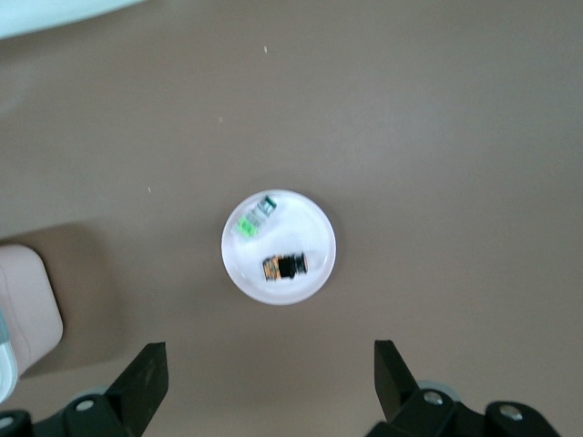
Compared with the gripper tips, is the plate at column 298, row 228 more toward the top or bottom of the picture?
top
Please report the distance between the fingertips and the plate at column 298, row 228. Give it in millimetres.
about 413mm
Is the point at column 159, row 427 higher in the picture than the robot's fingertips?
no
